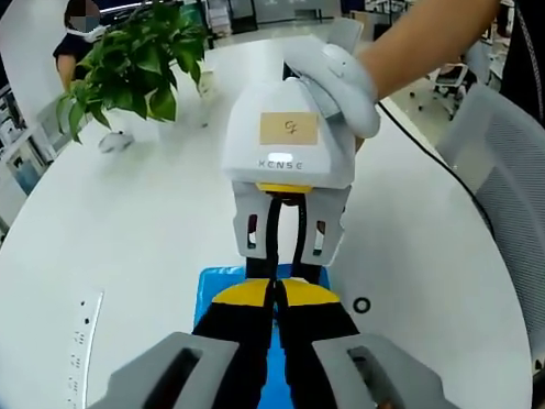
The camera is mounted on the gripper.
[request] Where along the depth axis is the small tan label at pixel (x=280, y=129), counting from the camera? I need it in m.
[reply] 0.099
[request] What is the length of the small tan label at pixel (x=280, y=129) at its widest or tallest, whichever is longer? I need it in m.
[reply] 0.024
